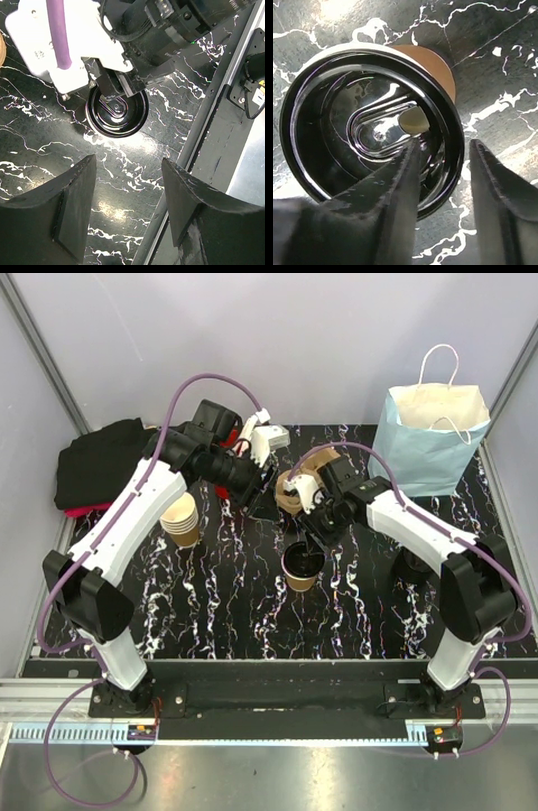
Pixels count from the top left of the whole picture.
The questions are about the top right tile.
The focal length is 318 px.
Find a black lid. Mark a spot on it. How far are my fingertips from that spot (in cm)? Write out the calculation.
Where the fingertips would meet: at (444, 145), depth ≈ 14.9 cm
Black lid: at (316, 141), depth ≈ 16.2 cm
Forward = object depth − fingertip depth = 16.2 − 14.9 = 1.3 cm
Right of the fingertips ≈ -6.6 cm
Down from the fingertips ≈ 0.0 cm
Total distance = √(forward² + right² + down²) = √(1.3² + (-6.6)² + 0.0²) = 6.7 cm
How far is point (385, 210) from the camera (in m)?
0.069
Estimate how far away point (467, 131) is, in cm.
24.6
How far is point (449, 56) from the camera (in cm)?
23.0
